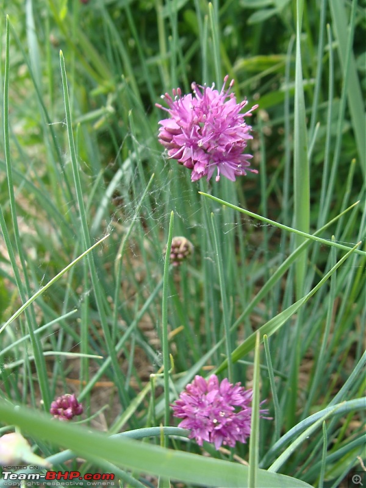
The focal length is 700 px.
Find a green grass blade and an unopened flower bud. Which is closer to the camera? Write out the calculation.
Green grass blade: at (165, 319), depth: about 26.6 cm
Unopened flower bud: at (180, 250), depth: about 33.1 cm
Compare the depths: 26.6 < 33.1
Answer: green grass blade
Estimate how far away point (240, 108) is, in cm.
27.9
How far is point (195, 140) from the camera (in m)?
0.27
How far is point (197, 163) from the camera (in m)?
0.27
